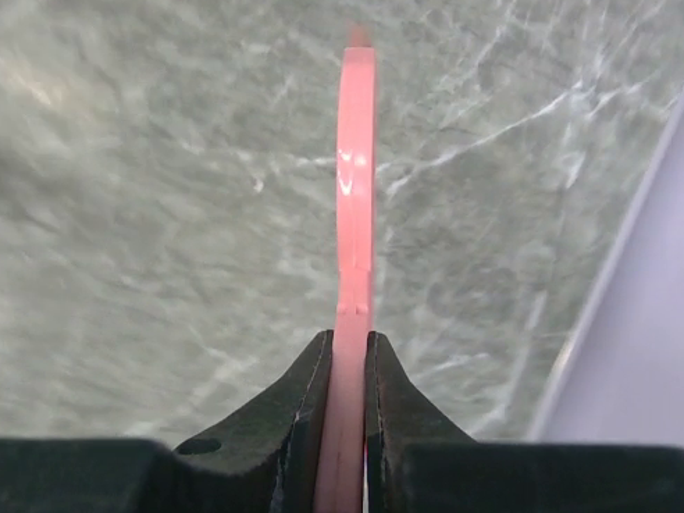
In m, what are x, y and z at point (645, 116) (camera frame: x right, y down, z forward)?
(0.240, -0.111, 0.422)

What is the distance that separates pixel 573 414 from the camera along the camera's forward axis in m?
0.42

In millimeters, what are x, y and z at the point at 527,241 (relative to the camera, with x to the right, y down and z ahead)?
(137, -11, 398)

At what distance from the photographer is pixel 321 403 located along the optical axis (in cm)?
10.9

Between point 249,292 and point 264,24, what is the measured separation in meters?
0.17

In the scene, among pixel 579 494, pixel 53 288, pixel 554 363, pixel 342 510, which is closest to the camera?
pixel 579 494

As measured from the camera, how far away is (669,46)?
42.5cm

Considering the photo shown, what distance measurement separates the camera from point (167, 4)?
0.33 meters

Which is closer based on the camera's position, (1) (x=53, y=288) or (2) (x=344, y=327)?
(2) (x=344, y=327)

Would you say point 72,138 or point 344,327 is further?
point 72,138

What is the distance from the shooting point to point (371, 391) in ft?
0.34

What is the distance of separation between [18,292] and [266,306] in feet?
0.46

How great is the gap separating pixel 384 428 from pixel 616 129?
16.10 inches

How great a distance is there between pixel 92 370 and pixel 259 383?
9.8cm

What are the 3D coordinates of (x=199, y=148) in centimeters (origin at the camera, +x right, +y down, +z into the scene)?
(-8.6, -6.5, 33.7)

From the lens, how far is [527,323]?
400mm

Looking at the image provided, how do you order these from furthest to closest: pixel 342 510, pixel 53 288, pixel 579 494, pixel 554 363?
pixel 554 363 → pixel 53 288 → pixel 342 510 → pixel 579 494

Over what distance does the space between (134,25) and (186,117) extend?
0.06 metres

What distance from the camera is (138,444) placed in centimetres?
3.7

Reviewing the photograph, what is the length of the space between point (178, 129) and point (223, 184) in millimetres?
40

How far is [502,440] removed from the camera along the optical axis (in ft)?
1.31

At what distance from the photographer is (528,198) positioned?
1.302ft

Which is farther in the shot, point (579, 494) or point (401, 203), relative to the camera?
point (401, 203)
